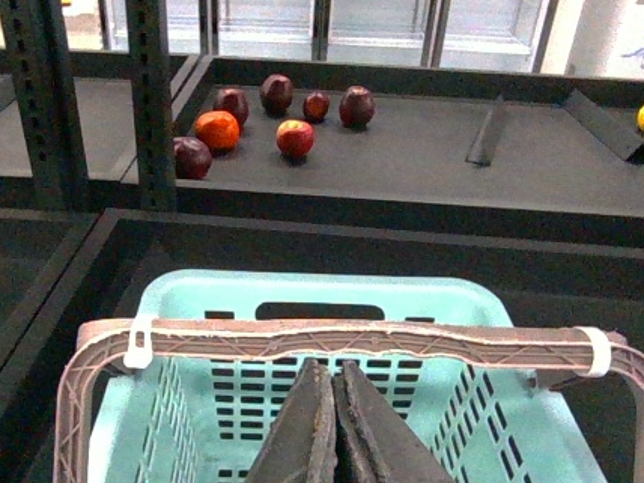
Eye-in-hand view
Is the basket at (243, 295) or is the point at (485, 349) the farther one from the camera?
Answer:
The basket at (243, 295)
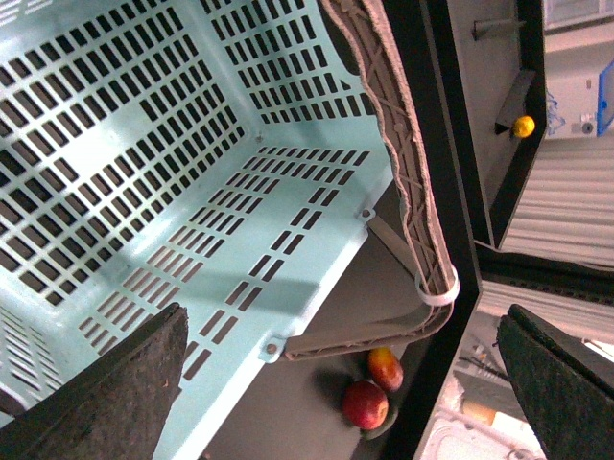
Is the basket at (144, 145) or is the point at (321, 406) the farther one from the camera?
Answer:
The point at (321, 406)
